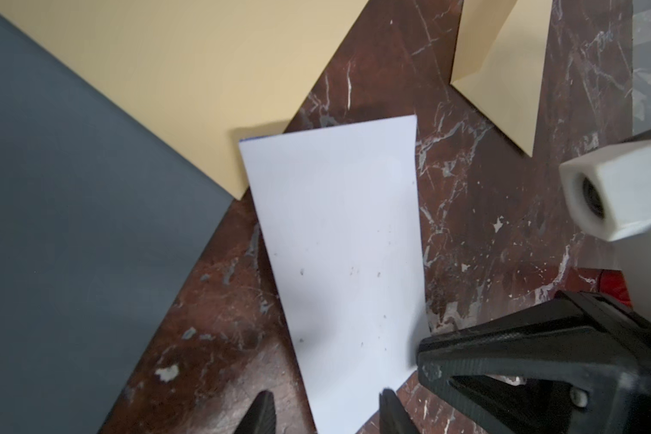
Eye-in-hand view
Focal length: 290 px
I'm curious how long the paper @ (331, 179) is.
128 mm

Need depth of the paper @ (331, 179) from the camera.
123 mm

